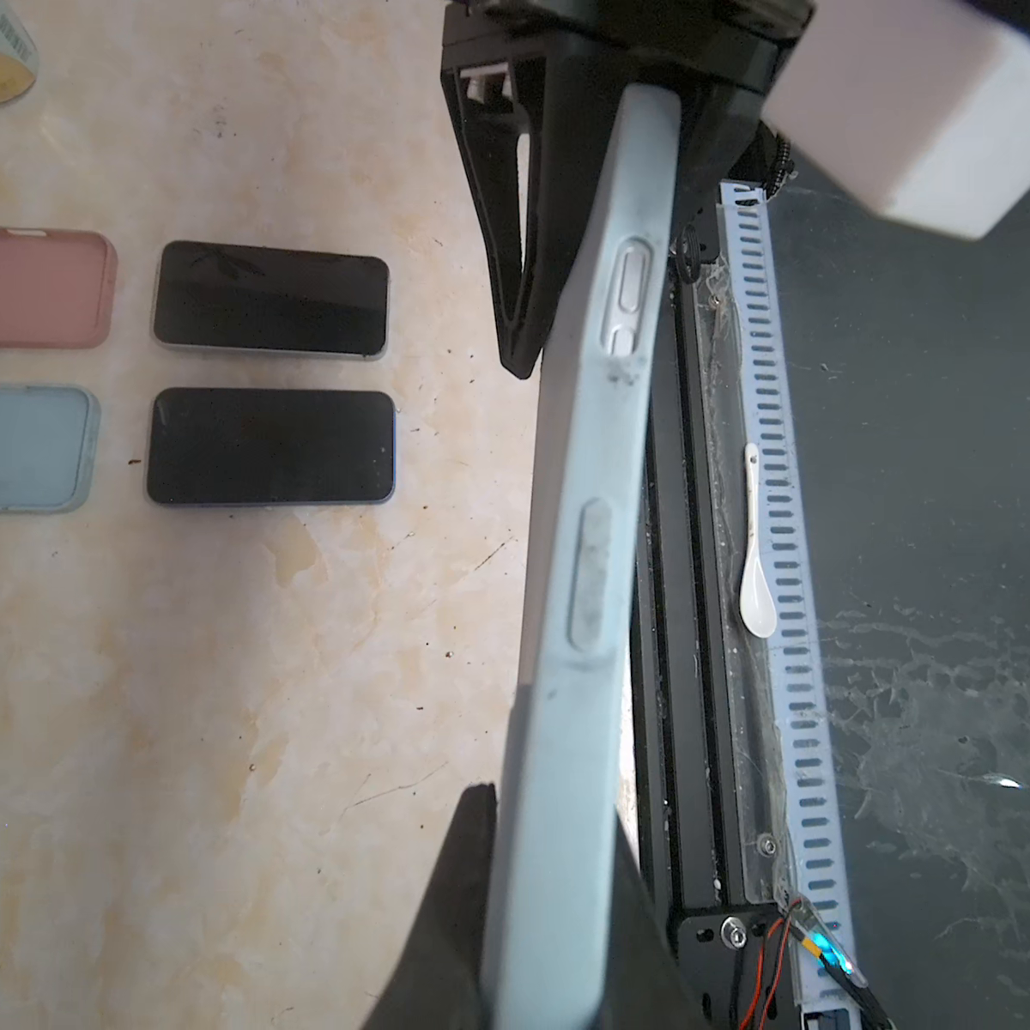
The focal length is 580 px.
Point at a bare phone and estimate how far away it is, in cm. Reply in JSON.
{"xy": [269, 298], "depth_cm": 38.7}
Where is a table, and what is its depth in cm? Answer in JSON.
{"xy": [139, 714], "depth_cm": 32.9}
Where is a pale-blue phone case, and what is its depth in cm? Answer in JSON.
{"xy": [583, 552], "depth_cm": 7.0}
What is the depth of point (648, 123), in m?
0.095
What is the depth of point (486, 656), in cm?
36.4
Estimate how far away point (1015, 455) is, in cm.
45.4
